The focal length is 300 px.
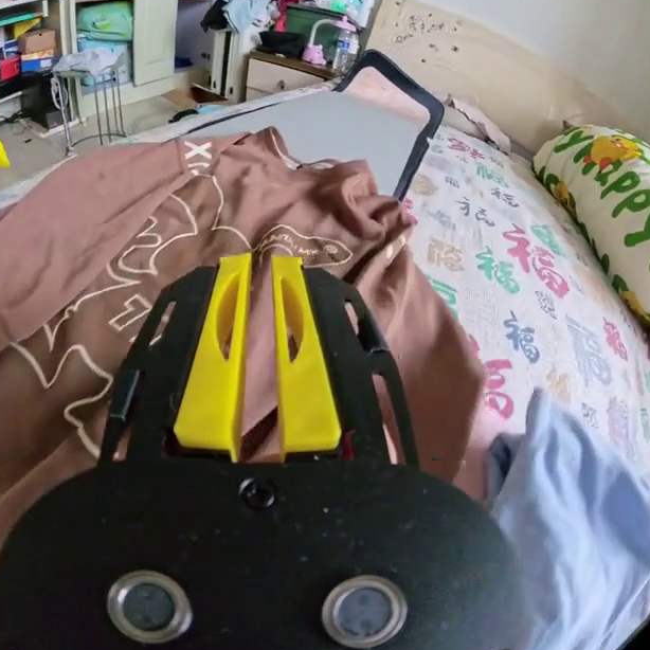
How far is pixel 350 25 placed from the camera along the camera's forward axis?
1215 mm

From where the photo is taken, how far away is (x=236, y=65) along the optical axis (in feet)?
4.780

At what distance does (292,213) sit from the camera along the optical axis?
42.1 centimetres

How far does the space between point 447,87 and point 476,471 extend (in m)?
2.183

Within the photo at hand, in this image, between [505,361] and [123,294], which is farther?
[505,361]

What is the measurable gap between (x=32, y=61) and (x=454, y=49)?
2.820 meters

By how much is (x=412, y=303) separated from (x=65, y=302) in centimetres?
40.7

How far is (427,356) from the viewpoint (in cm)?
34.6

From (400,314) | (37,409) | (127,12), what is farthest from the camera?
(127,12)

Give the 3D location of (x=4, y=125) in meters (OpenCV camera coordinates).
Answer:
(-2.354, -1.388, 0.998)

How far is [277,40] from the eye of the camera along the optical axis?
4.285 ft

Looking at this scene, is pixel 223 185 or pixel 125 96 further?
pixel 125 96

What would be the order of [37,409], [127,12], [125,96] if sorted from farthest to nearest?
[125,96], [127,12], [37,409]

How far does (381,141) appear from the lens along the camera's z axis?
82.3 cm

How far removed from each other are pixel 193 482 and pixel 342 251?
376 millimetres

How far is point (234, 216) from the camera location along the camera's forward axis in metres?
0.386

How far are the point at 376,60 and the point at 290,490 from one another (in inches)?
66.47

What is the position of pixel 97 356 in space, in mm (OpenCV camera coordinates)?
(-204, 38, 225)

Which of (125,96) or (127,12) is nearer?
(127,12)

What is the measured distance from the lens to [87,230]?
11.33 inches

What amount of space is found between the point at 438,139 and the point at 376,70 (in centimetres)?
50.1

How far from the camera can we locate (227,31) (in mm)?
1266

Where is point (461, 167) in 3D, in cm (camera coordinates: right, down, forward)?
(51.1, -52.3, 93.2)
